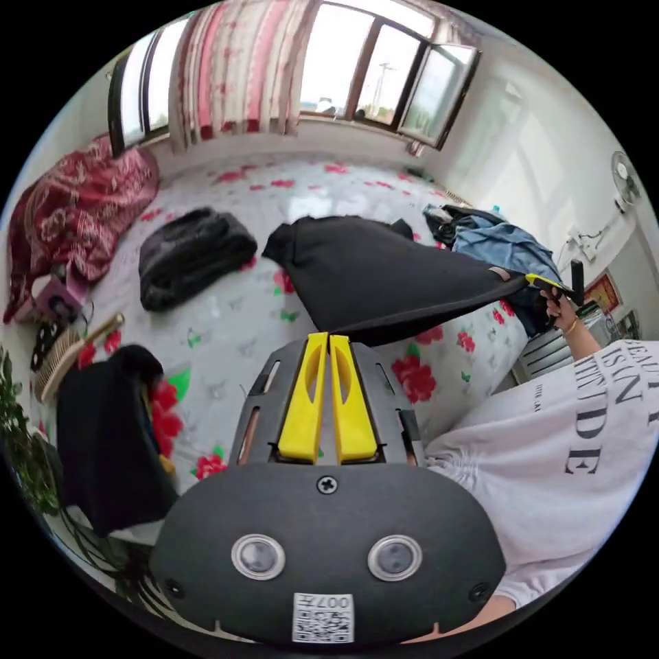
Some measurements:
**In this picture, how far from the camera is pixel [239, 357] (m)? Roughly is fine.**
It's roughly 0.51 meters from the lens.

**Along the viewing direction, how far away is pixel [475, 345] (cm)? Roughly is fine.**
Looks like 68 centimeters.

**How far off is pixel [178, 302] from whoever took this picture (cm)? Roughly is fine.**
Pixel [178, 302] sits about 54 centimeters away.

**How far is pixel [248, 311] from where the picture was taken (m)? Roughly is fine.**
Around 0.59 meters.

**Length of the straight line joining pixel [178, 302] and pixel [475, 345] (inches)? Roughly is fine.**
I get 46 inches.

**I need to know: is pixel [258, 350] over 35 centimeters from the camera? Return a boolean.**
true

